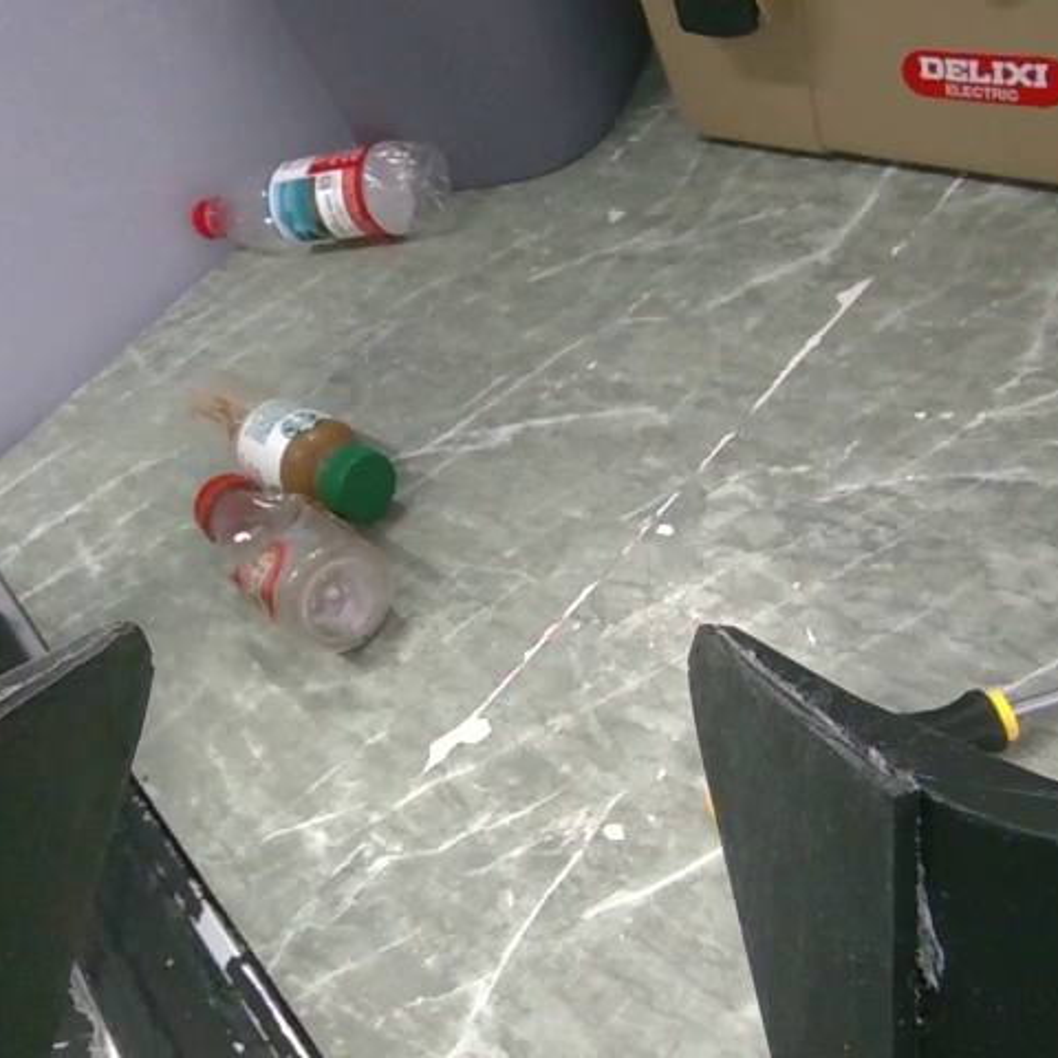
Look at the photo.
Q: From the camera's view, to reach the bottle at (x=311, y=574), which way must the yellow-and-black-handled screwdriver at (x=979, y=717) travel horizontally?
A: left
Q: Is the bottle at (x=311, y=574) skinnier than 10 centimetres? Return a boolean.
A: True
